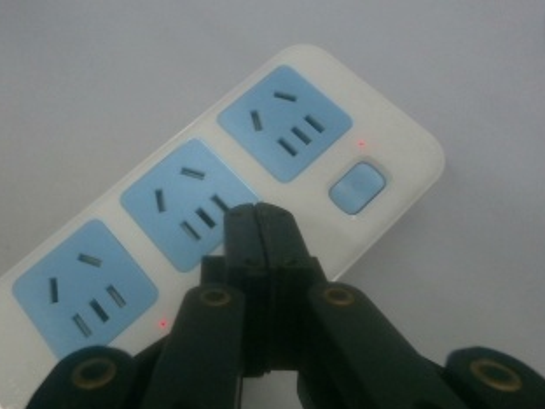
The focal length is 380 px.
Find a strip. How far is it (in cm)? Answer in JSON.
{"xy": [114, 263], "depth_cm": 11.5}
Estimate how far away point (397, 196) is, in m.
0.118
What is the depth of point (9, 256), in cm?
15.0
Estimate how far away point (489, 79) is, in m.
0.163
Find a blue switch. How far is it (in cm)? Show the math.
Position in the image: (357, 187)
Edge pixels: (344, 176), (369, 201)
Span in pixels = √((369 - 344)² + (201 - 176)²) = 35 px
Physical span ≈ 1.1 cm
Distance from the camera = focal length × physical span / span in pixels = 380 × 1.1 / 35 = 11.9 cm
